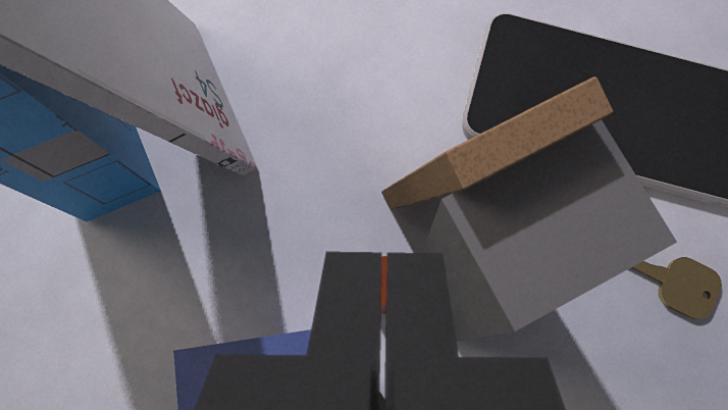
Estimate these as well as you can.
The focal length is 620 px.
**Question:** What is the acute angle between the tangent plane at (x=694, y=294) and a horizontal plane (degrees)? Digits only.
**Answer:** 0

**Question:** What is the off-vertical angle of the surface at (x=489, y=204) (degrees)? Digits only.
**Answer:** 90

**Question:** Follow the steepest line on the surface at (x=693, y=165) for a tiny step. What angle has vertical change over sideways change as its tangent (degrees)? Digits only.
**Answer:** 0

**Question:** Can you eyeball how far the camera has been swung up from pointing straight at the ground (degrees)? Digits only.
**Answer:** 14

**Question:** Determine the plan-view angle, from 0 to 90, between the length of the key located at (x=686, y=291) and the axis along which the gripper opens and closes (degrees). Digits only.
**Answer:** 27

